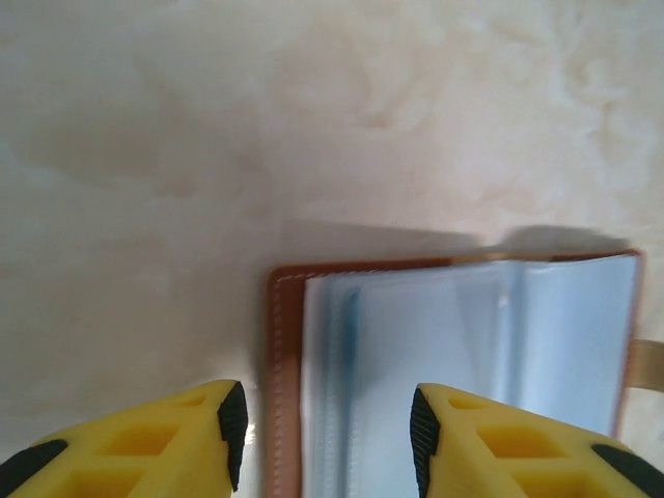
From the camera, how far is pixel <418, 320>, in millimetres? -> Estimated at 113 mm.
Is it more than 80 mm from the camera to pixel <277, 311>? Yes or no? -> Yes
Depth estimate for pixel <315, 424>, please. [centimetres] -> It's about 10.9 cm away.
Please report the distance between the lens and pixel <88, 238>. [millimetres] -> Around 88 mm.
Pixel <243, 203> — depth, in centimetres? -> That's 10.1 cm.
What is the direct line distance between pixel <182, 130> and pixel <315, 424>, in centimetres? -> Estimated: 8.2 cm.
